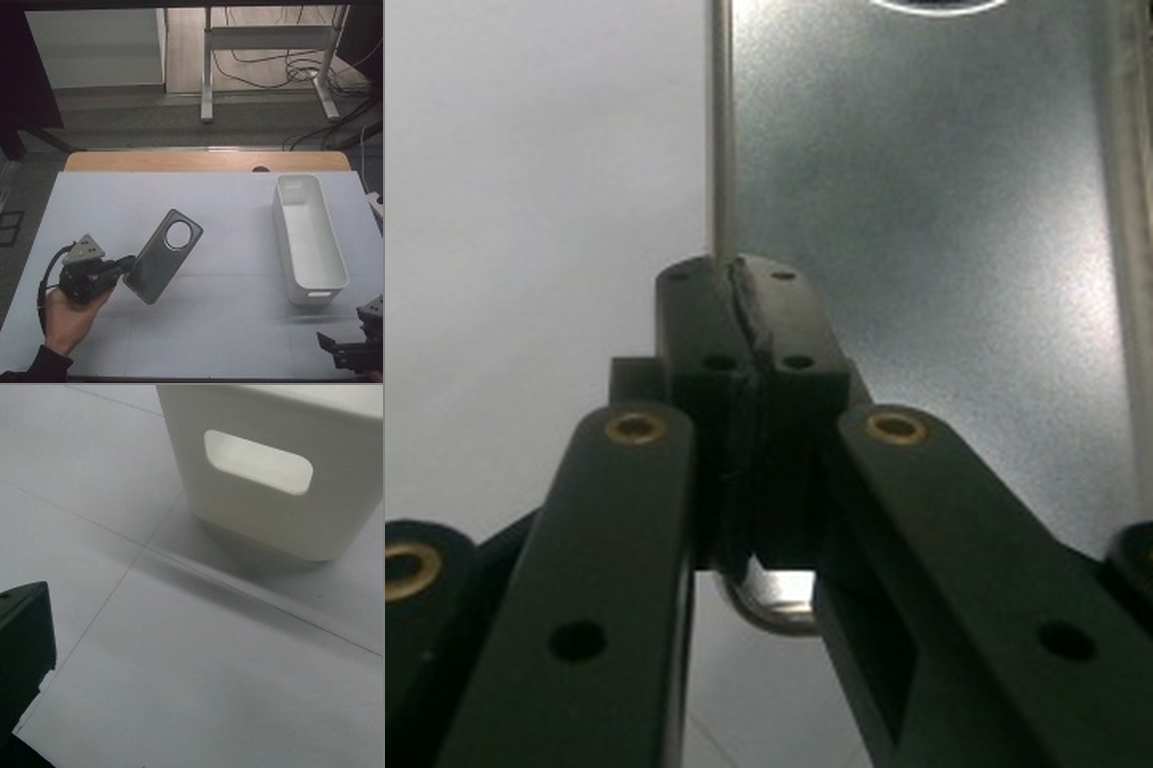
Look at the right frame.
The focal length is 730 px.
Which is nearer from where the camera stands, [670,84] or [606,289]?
[606,289]

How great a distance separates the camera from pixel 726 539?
0.090 meters

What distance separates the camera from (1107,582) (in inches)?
2.72

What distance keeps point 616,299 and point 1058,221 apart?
145 mm

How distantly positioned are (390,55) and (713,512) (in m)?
0.297

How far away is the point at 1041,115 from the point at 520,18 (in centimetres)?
27.3

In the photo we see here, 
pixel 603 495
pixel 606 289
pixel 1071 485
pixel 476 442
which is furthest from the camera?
pixel 606 289

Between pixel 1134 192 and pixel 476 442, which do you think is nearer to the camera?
pixel 1134 192

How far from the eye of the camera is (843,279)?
0.439 feet

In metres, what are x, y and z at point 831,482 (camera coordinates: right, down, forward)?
(0.006, 0.011, 0.081)

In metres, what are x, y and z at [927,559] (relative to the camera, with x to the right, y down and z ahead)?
(0.013, 0.015, 0.063)

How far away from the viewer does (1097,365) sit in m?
0.131

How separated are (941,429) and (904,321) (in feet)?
0.172

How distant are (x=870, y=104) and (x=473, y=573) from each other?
119mm

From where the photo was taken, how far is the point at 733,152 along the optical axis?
0.139 metres

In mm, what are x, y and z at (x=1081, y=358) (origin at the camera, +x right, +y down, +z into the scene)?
(53, -4, 132)

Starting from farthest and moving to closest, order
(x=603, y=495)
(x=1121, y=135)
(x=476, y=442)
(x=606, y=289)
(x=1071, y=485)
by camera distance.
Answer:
(x=606, y=289)
(x=476, y=442)
(x=1121, y=135)
(x=1071, y=485)
(x=603, y=495)

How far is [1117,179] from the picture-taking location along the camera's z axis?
14.7cm

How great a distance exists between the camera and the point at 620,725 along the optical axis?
0.147 ft

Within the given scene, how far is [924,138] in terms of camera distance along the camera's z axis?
0.468 feet

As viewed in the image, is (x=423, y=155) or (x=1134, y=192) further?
(x=423, y=155)

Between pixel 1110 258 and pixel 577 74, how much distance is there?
25.1cm

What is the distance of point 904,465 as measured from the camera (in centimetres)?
7.6
